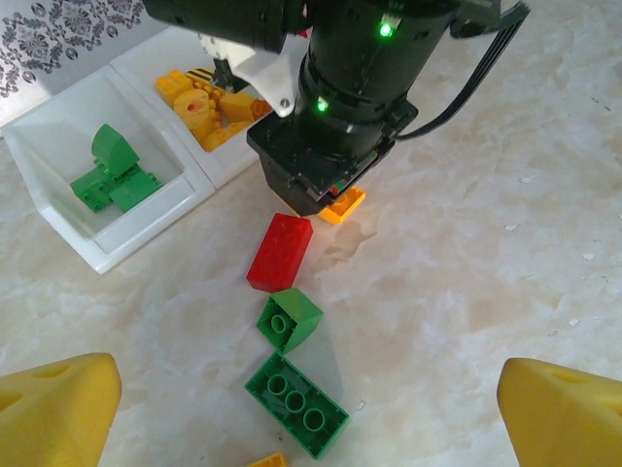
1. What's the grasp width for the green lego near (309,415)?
About 1.2 in.
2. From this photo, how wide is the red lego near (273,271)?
I'd say 1.4 in.
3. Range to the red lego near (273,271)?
The red lego near (273,271) sits about 11.6 in away.
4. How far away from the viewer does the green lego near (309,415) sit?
About 9.3 in.
